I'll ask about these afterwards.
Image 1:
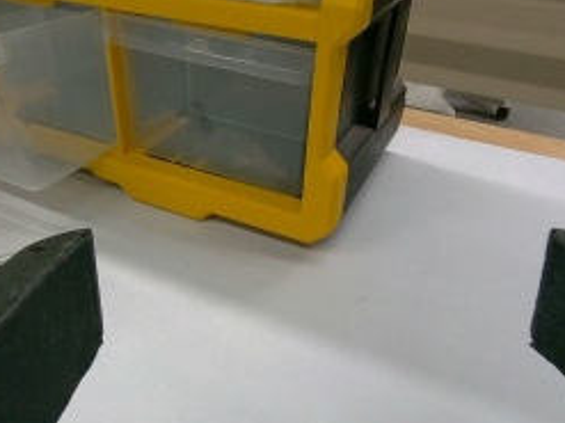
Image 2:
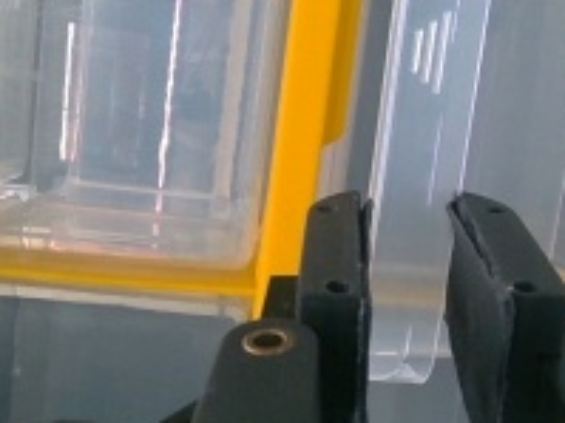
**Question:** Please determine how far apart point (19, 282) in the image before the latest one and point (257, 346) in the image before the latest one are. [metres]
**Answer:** 0.147

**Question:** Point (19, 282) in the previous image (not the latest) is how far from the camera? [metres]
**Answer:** 0.072

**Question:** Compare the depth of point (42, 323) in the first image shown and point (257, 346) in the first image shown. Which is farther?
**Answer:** point (257, 346) in the first image shown

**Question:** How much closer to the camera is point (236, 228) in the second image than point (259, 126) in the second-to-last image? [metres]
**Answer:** 0.091

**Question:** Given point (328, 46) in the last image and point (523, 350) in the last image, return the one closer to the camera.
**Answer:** point (523, 350) in the last image

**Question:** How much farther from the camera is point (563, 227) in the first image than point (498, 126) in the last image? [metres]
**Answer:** 0.126

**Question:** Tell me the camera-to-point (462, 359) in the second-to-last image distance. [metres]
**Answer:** 0.208

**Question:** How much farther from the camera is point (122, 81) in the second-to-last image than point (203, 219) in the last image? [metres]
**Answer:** 0.112

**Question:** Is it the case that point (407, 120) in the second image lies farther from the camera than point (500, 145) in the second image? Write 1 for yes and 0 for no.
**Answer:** 0

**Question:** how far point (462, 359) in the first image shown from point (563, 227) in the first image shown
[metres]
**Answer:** 0.137

